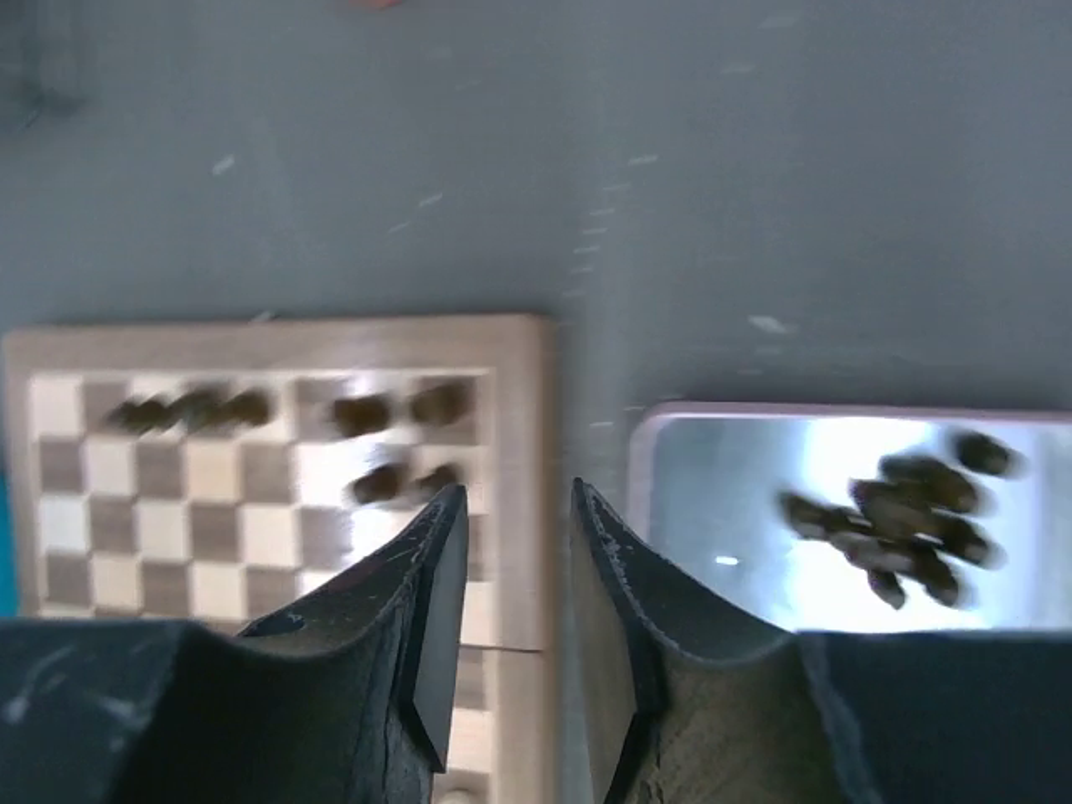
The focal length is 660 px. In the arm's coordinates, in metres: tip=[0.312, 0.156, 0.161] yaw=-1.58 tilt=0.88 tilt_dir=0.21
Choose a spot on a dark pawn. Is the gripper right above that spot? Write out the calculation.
Dark pawn: at (365, 414)
Where the gripper would land: (608, 445)
Error right in the picture ≈ -0.092 m
Error up in the picture ≈ 0.014 m
Picture right, in the arm's axes = (cos(yaw), sin(yaw)) = (cos(-1.58), sin(-1.58)) = (-0.009, -1.000)
Picture up, in the arm's axes = (-sin(yaw), cos(yaw)) = (1.000, -0.009)
Move = error right · picture right + error up · picture up = -0.092 · (-0.009, -1.000) + 0.014 · (1.000, -0.009) = (0.015, 0.092) m
Target = tip + move = (0.312, 0.156) + (0.015, 0.092) = (0.327, 0.248) m
Length of the move = √(0.015² + 0.092²) = 0.093 m
Lined up (within 0.02 m)? 0.093 ≥ 0.02, so no
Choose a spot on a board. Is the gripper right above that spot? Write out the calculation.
Board: at (210, 526)
Where the gripper would land: (608, 445)
Error right in the picture ≈ -0.190 m
Error up in the picture ≈ -0.043 m
Picture right, in the arm's axes = (cos(yaw), sin(yaw)) = (cos(-1.58), sin(-1.58)) = (-0.009, -1.000)
Picture up, in the arm's axes = (-sin(yaw), cos(yaw)) = (1.000, -0.009)
Move = error right · picture right + error up · picture up = -0.190 · (-0.009, -1.000) + (-0.043) · (1.000, -0.009) = (-0.041, 0.190) m
Target = tip + move = (0.312, 0.156) + (-0.041, 0.190) = (0.271, 0.346) m
Length of the move = √((-0.041)² + 0.190²) = 0.194 m
Lined up (within 0.02 m)? 0.194 ≥ 0.02, so no
